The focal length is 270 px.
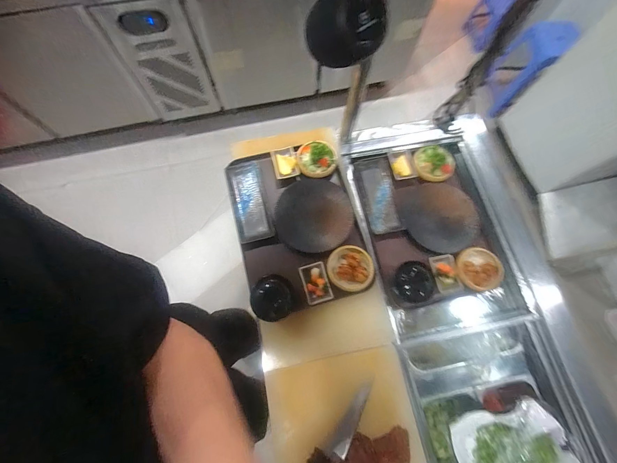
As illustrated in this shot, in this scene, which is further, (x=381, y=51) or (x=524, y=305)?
(x=381, y=51)

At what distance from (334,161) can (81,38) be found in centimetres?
128.2

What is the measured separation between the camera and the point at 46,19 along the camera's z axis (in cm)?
107.0

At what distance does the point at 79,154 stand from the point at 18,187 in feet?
1.06

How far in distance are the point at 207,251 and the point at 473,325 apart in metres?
1.29

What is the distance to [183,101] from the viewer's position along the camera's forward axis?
144.5 centimetres

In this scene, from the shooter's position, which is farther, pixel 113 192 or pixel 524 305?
pixel 113 192

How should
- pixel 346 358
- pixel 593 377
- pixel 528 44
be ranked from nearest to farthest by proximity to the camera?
1. pixel 346 358
2. pixel 593 377
3. pixel 528 44

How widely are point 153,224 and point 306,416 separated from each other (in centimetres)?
139.9

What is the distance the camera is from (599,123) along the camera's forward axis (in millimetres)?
1280

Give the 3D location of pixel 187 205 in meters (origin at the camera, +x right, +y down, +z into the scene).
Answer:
(-0.722, -0.157, 1.633)

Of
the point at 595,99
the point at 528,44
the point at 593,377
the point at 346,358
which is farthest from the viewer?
the point at 528,44

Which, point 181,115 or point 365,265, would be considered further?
point 181,115

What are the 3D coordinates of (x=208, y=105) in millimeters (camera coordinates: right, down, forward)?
(-538, -678, 1470)

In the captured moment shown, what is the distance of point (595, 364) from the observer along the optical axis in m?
1.43

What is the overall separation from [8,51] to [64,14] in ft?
1.07

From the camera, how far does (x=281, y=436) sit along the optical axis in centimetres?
55.1

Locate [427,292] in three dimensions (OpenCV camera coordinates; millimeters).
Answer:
(262, 134, 600)

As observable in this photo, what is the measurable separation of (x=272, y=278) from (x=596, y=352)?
186.3 cm

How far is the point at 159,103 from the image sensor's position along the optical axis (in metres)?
1.44

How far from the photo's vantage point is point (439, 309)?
69.7cm

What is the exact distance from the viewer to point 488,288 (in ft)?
2.16

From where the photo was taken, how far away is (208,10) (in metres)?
1.11
